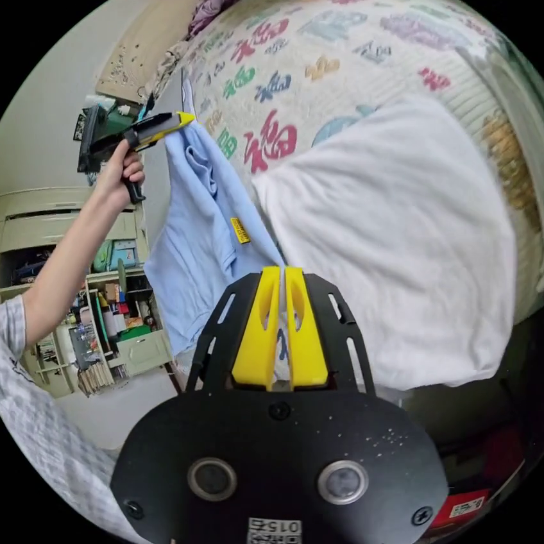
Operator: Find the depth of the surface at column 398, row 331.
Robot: 20.1 centimeters.
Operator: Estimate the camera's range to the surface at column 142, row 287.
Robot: 224.1 centimeters, roughly.
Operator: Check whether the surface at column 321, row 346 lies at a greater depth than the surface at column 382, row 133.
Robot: Nope
